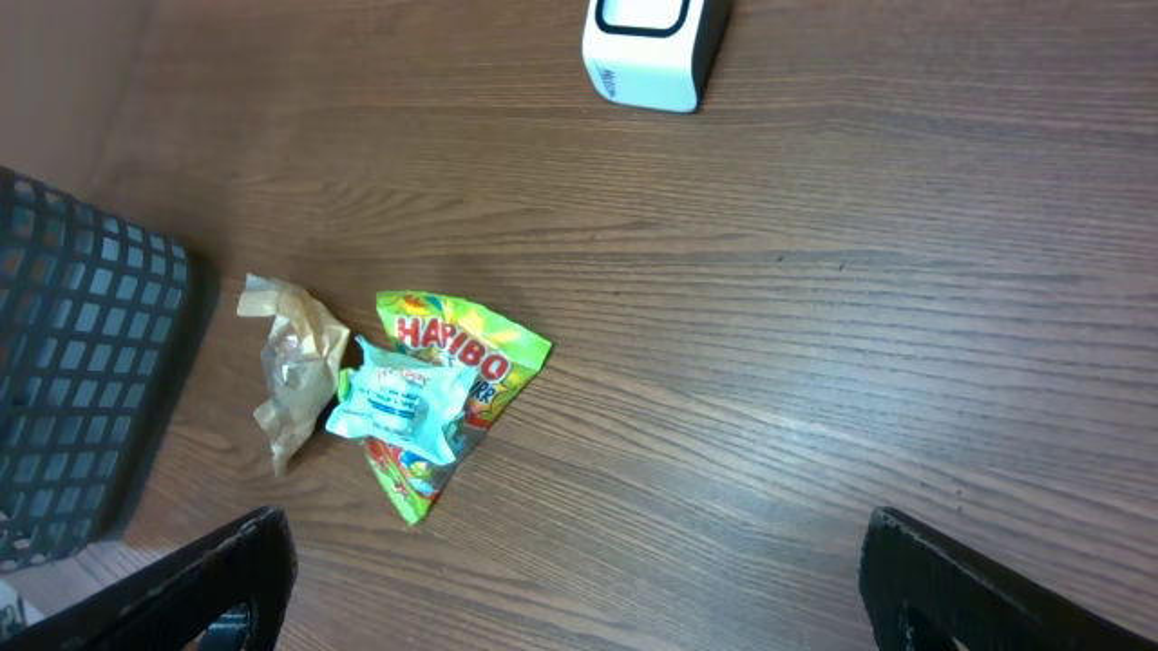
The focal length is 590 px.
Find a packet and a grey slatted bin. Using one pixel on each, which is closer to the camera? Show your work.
Packet: at (404, 400), depth ≈ 42.5 cm
Grey slatted bin: at (105, 290), depth ≈ 53.8 cm
Depths: 42.5 < 53.8
Answer: packet
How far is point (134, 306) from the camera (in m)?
0.565
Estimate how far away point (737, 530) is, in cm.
38.4
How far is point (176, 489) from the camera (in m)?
0.618
